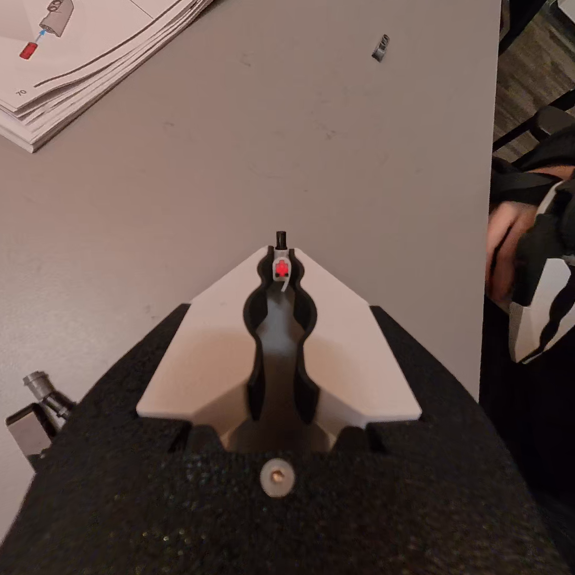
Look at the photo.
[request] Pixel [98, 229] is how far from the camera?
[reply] Roughly 0.13 m.
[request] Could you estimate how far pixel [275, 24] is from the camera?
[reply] Roughly 0.20 m.
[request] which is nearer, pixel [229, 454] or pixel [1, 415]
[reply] Pixel [229, 454].
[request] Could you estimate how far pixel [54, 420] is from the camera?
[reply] Roughly 0.10 m.
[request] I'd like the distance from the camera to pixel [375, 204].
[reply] Roughly 0.20 m.
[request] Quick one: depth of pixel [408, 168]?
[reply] Roughly 0.22 m.
